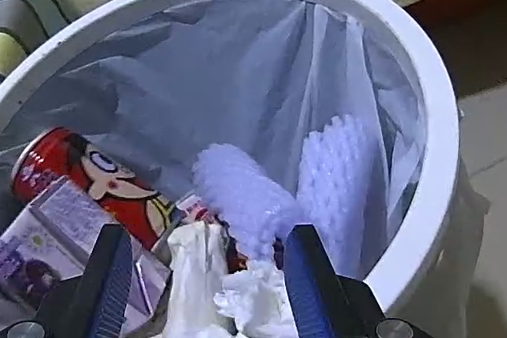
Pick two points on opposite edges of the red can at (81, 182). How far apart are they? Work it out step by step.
Actual span ≈ 8.7 cm
Edges: (21, 154), (173, 225)
Apparent span = √((173 - 21)² + (225 - 154)²) = 168 px
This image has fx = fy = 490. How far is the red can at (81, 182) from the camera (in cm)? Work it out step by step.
Distance = focal length · actual span / apparent span = 490 · 8.7 / 168 = 25.4 cm
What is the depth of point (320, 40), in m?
0.250
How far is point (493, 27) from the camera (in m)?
0.831
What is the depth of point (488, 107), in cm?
72.9
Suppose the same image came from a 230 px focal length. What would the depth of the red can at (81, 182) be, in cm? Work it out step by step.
Distance = focal length · actual span / apparent span = 230 · 8.7 / 168 = 11.9 cm
